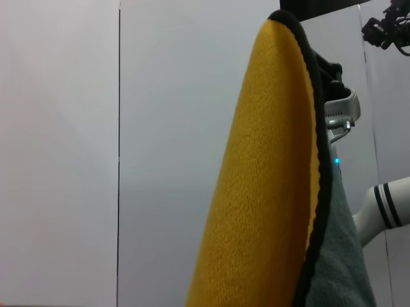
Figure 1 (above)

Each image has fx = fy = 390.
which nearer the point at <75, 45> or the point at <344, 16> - The point at <75, 45>
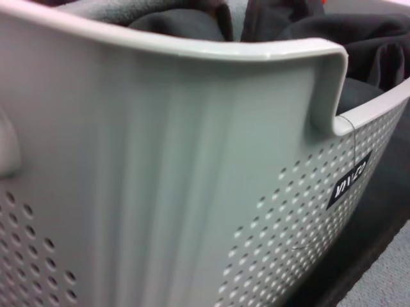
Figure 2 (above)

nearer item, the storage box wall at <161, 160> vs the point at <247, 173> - The storage box wall at <161, 160>
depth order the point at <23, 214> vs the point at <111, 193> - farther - The point at <23, 214>
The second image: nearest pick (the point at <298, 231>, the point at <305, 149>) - The point at <305, 149>
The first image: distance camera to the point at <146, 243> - 0.856 m
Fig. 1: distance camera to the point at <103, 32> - 0.870 m
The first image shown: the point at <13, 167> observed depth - 0.604 m
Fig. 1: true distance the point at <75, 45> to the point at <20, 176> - 0.302 m
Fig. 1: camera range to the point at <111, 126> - 0.868 m
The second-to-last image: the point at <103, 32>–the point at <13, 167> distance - 0.400 m
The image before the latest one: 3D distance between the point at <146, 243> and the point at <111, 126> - 0.270 m
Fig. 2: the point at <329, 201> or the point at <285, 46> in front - The point at <285, 46>
